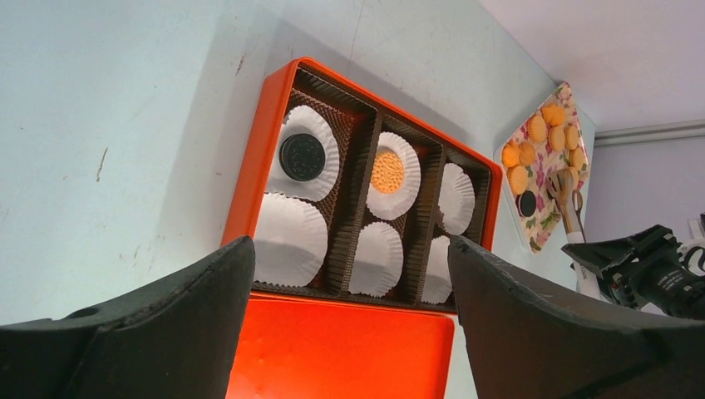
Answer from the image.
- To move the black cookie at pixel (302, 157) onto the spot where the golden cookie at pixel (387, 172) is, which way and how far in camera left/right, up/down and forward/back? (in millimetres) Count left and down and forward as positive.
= (-87, 9, 65)
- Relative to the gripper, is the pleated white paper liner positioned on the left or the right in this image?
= left
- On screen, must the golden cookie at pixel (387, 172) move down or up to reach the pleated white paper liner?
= down
